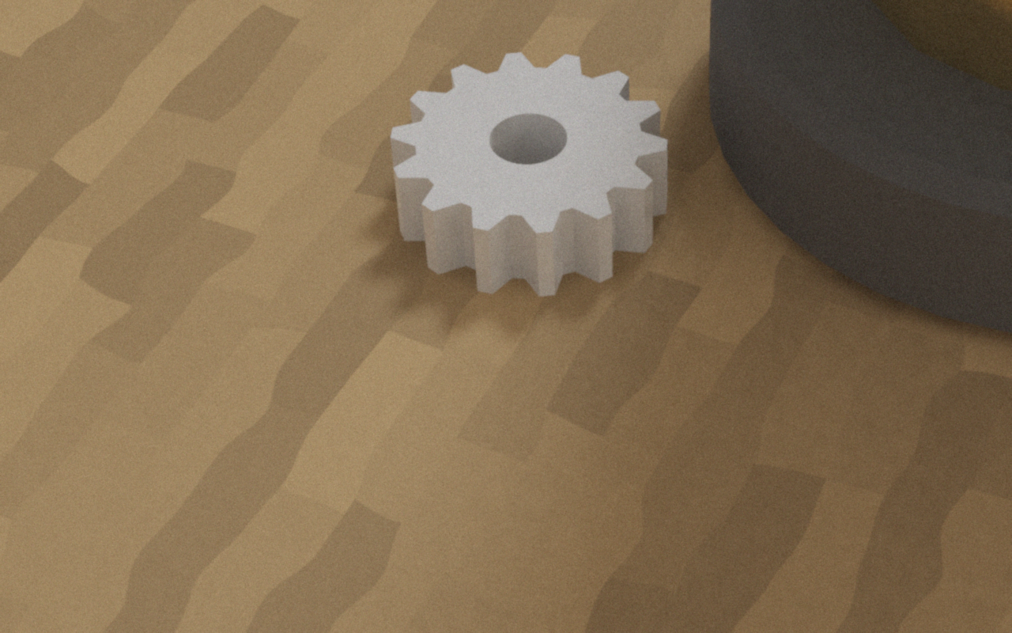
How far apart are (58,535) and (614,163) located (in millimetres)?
123

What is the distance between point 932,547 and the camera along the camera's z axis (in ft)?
1.202

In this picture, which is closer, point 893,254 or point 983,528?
point 983,528

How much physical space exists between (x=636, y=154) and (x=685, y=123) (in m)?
0.034

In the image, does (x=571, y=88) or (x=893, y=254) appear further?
(x=571, y=88)

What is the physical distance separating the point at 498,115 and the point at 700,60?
57mm

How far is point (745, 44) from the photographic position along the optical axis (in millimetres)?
410

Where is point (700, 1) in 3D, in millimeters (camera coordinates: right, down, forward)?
(42, -68, 474)

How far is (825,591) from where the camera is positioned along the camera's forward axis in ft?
1.184

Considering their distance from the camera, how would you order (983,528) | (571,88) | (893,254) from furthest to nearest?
(571,88) > (893,254) > (983,528)

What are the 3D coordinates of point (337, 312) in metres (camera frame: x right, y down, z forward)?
(-0.032, -0.001, 0.412)

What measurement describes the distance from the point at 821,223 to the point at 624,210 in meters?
0.037

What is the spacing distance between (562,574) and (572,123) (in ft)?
0.322

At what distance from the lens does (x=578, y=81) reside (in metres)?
0.431

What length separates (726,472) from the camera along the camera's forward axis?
14.96 inches

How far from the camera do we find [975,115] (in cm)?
39.0

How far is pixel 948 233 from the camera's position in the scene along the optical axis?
0.385m

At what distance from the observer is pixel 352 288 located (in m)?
0.416

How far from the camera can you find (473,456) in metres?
0.385

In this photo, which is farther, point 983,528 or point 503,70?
point 503,70

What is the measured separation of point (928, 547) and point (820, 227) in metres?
0.068

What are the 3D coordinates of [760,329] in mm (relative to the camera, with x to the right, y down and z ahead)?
(47, 2, 404)

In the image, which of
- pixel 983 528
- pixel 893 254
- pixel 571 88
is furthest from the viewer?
pixel 571 88
